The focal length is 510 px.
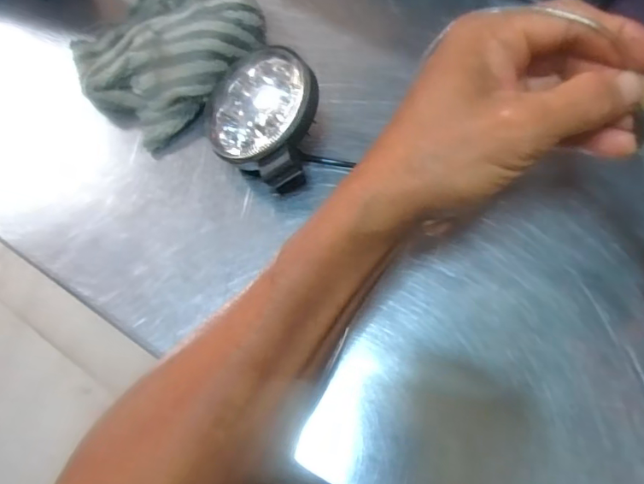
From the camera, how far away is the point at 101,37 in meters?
0.377

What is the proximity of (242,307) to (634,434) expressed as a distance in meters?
0.219

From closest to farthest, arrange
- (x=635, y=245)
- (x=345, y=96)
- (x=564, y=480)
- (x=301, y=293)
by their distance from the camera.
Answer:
(x=301, y=293) → (x=564, y=480) → (x=635, y=245) → (x=345, y=96)

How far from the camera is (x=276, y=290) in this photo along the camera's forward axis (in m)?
0.230

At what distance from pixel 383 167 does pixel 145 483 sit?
17.0 centimetres

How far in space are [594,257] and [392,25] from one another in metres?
0.222

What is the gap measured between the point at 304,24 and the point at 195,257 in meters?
0.200

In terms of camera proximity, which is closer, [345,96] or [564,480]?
[564,480]

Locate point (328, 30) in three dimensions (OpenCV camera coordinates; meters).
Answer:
(0.005, -0.164, 0.384)

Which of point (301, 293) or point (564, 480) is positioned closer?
point (301, 293)

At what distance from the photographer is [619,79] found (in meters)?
0.206

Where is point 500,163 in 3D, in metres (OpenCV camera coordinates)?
(0.072, -0.031, 0.202)

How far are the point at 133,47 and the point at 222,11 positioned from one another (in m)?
0.069

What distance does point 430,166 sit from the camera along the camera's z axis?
0.207m

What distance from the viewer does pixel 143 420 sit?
0.235 m

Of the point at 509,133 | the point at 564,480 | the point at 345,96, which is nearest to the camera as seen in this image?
the point at 509,133

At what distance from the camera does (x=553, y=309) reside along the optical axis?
302 millimetres

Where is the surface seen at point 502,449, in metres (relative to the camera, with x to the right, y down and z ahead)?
(0.097, 0.111, 0.282)

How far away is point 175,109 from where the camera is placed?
1.132 feet

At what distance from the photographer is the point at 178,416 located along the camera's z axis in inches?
9.09

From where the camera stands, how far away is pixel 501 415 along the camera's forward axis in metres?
0.286

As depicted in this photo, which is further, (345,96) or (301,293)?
(345,96)
